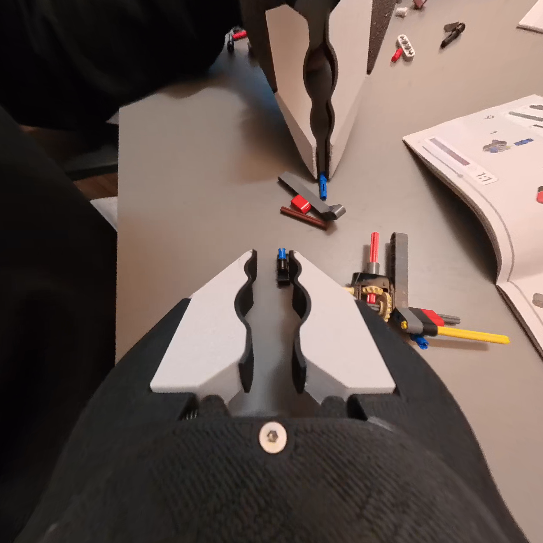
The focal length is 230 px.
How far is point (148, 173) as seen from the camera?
22.2 cm

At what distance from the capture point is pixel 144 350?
0.073 m

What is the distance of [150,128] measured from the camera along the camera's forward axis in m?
0.242

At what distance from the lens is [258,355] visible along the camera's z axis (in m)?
0.153

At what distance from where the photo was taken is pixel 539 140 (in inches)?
6.08

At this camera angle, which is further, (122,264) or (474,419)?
(122,264)

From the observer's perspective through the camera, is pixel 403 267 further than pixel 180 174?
No

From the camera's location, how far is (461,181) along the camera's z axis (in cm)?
15.1

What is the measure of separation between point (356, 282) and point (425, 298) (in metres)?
0.048

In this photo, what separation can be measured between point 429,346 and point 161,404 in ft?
0.480

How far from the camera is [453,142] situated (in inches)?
6.80

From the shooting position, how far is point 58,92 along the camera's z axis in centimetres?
24.2

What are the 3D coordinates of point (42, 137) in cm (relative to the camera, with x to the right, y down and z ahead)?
(-30.6, -17.9, 31.7)

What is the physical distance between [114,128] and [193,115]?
14.6 centimetres

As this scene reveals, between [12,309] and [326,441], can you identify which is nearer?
[326,441]

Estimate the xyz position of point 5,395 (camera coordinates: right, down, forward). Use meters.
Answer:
(-0.151, 0.070, 0.133)

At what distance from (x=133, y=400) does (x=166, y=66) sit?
0.311 meters

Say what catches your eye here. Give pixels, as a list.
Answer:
- black connector [283, 266]
